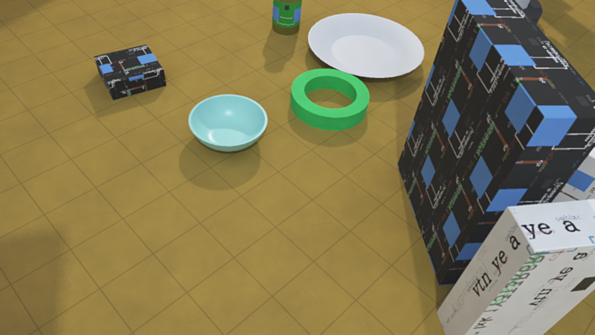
(1) Order the plate seen at <366, 45> and the bowl seen at <228, 122> by distance to the camera: which is closest?
Solution: the bowl
(2) Would you say the spot at pixel <473, 96> sits under 30 centimeters away from the camera?
Solution: no
(3) How far do you reckon the plate seen at <366, 45> is from the box seen at <130, 71>?
Solution: 38.7 centimeters
(4) Not the pixel distance, the real one: how far is the bowl seen at <228, 122> from the spot at pixel <528, 320>?
Solution: 41.9 centimeters
